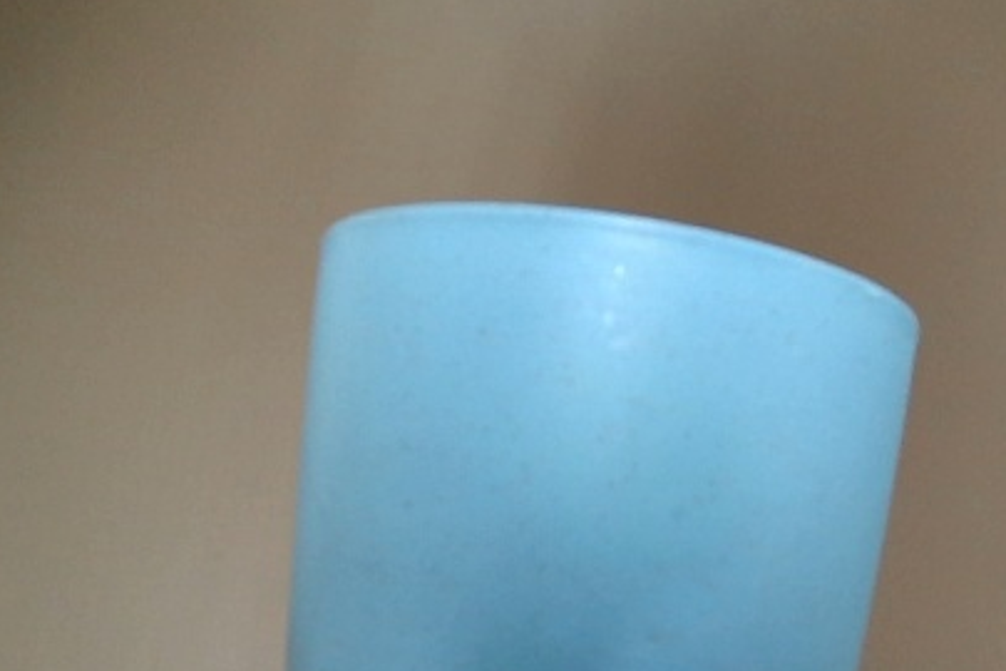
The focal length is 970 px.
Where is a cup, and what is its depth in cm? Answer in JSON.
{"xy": [587, 615], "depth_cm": 9.0}
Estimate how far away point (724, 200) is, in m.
0.508
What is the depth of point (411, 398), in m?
0.090
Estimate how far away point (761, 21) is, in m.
0.545
